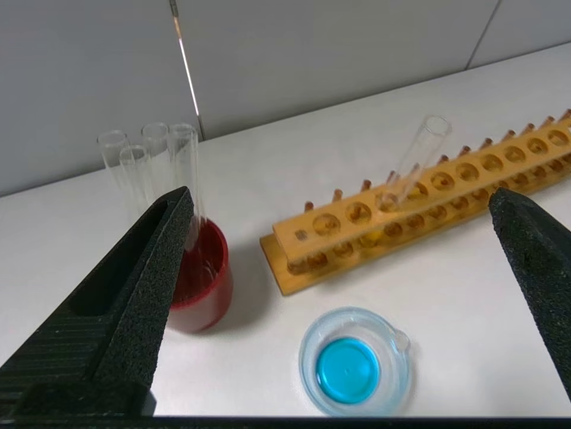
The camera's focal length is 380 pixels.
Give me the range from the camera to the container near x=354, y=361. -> ~34.2 centimeters
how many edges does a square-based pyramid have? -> It has eight edges.
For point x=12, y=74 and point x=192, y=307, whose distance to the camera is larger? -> point x=12, y=74
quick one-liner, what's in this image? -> A gripper camera view of a white tabletop with a wooden rack, a red cup of clear glass tubes and a clear dish with something blue in it.
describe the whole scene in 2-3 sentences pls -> Two dark gripper fingers reach in from the left and right over a white table against a grey panel wall. A red cup on the left holds several clear tubes, and a long wooden rack with round holes runs off to the right with one clear tube standing in it. In front of the rack sits a round clear dish with a blue circle inside.
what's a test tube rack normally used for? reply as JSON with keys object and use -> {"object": "test tube rack", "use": "holding test tubes upright"}
